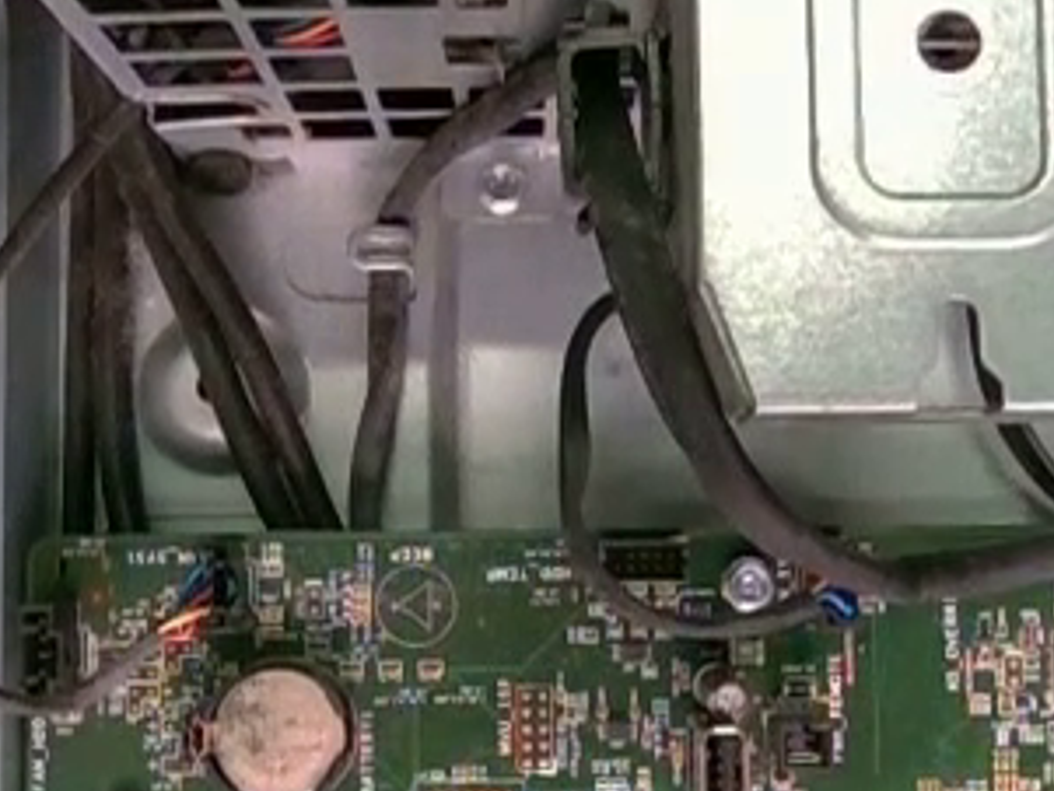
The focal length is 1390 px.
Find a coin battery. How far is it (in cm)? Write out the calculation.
Pixel: (281, 733)
Edges: (228, 784), (332, 680)
Size in the image = sqrt((332 - 228)**2 + (784 - 680)**2) = 147 px
Physical size ~ 2.2 cm
Distance = focal length * physical size / size in the image = 1390 * 2.2 / 147 = 20.8 cm
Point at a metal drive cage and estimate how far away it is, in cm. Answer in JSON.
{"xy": [929, 47], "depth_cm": 13.2}
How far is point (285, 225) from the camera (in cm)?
23.3
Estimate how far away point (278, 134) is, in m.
0.218
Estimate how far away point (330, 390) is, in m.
0.231
